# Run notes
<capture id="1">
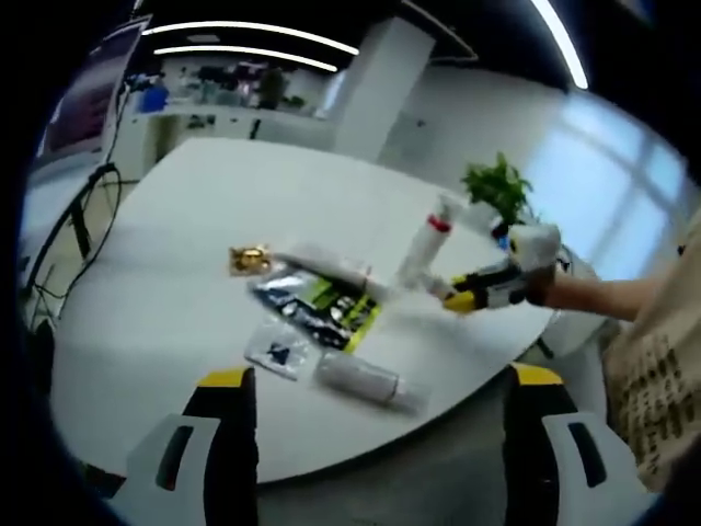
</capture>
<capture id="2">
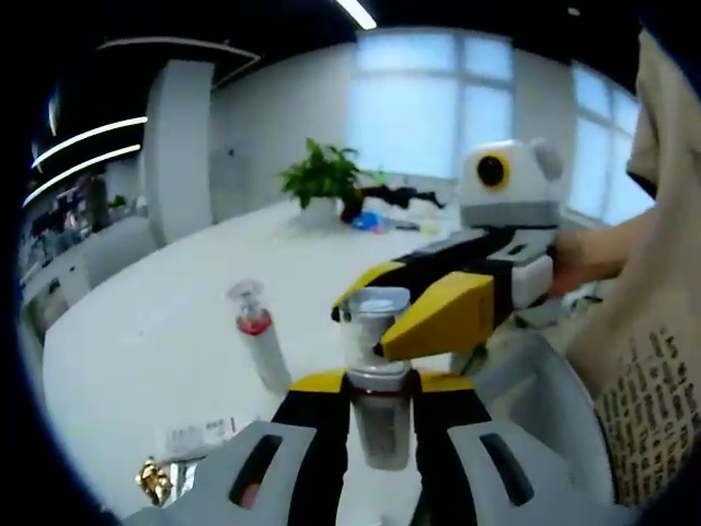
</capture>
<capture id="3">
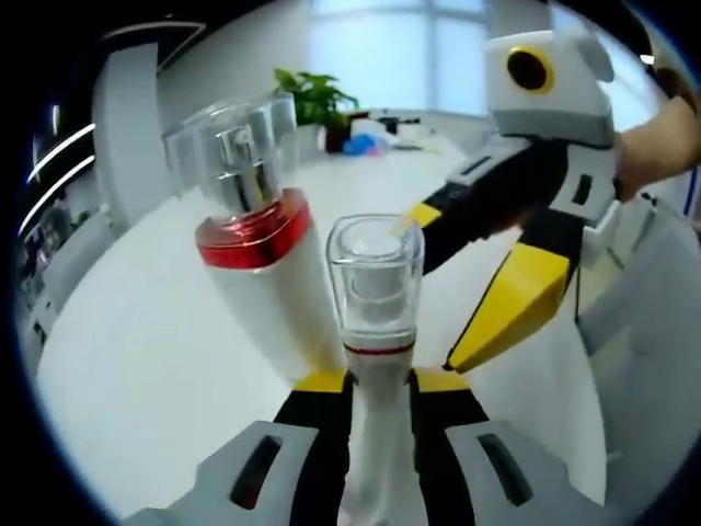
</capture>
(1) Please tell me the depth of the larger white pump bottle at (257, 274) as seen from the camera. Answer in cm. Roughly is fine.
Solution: ~6 cm.
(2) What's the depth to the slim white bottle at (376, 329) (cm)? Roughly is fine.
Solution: ~7 cm.
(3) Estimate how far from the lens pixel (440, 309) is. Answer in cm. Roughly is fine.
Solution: ~20 cm.
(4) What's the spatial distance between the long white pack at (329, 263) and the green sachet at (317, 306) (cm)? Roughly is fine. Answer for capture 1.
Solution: ~7 cm.
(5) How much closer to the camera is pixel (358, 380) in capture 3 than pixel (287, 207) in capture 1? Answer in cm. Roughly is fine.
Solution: 39 cm.
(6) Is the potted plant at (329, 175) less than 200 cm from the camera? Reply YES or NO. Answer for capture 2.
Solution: YES.
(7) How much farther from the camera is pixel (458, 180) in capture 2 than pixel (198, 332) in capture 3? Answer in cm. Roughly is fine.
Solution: 179 cm.
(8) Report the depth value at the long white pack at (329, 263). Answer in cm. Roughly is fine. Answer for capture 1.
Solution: ~34 cm.
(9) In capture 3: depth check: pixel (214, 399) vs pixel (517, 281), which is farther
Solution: Pixel (214, 399).
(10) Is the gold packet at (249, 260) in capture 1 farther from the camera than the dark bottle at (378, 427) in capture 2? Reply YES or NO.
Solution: YES.
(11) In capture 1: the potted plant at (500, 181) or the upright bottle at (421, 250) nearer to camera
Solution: The upright bottle.
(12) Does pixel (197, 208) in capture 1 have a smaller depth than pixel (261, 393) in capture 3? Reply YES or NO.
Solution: NO.
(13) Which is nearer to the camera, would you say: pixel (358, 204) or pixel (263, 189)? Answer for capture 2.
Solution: Pixel (358, 204).
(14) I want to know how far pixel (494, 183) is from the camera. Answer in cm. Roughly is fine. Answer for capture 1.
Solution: ~94 cm.
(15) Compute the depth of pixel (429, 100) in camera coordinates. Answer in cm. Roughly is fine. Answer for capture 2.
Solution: ~171 cm.
